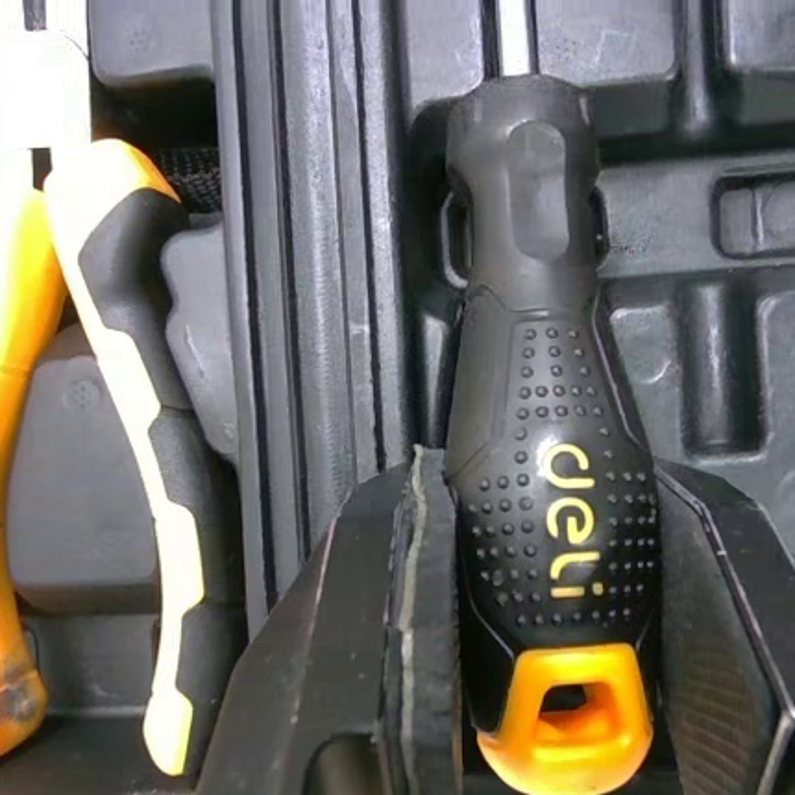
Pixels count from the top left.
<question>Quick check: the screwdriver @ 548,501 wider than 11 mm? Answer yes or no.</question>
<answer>Yes.</answer>
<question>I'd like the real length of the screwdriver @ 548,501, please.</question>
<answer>About 85 mm.</answer>
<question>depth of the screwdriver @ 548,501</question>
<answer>About 78 mm.</answer>
